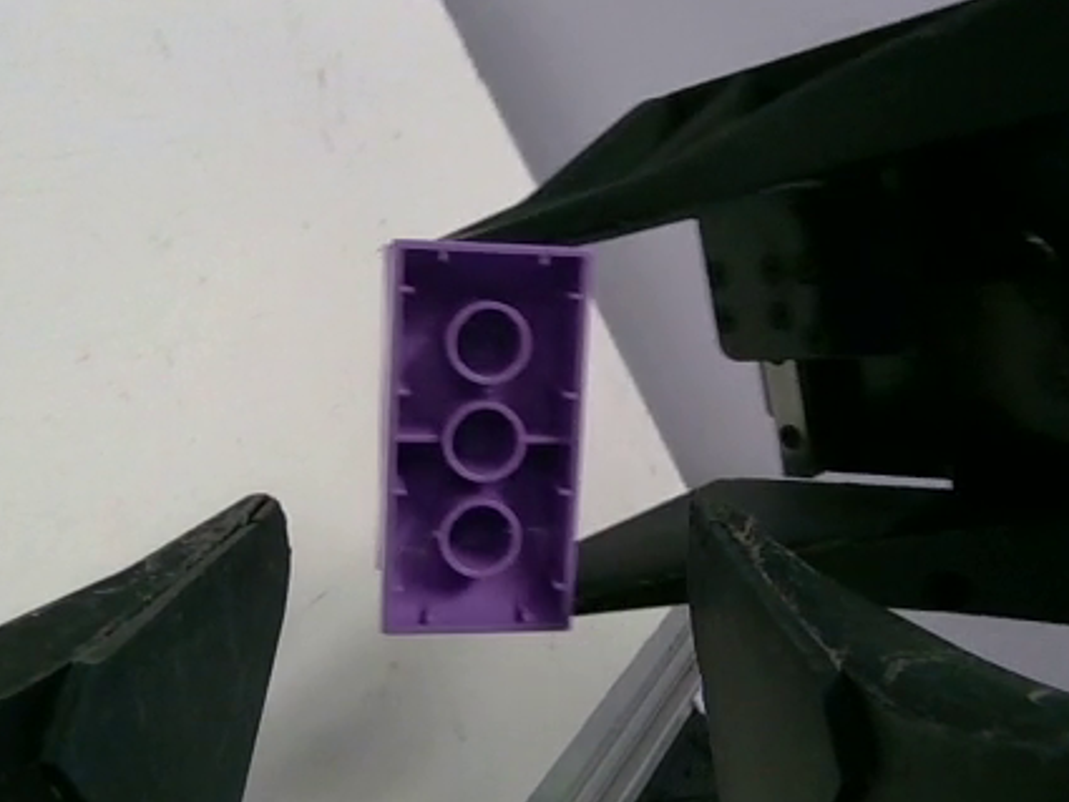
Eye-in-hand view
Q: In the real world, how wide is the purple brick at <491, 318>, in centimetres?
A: Around 3.1 centimetres
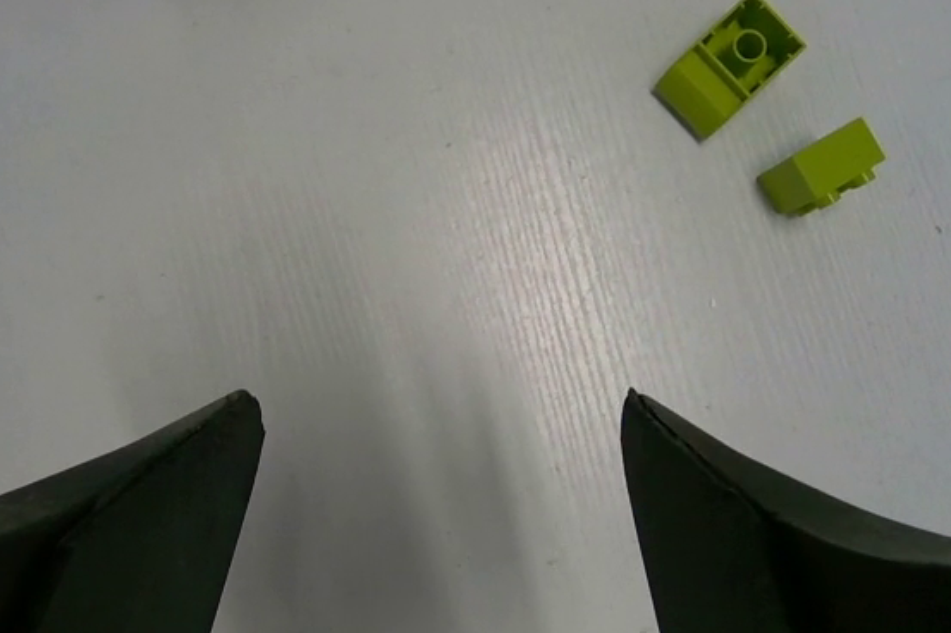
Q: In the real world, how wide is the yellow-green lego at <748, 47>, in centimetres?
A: Around 3.1 centimetres
